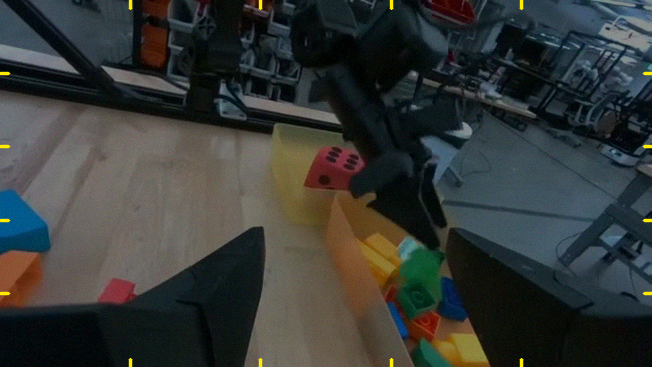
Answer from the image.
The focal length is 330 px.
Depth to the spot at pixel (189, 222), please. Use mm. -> 399
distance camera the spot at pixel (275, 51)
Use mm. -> 2083
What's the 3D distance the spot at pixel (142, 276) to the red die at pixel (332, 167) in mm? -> 259
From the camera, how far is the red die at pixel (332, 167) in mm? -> 460
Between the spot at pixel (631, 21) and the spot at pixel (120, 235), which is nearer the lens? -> spot at pixel (120, 235)
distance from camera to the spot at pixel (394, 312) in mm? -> 342
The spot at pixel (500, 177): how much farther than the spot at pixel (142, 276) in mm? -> 3032
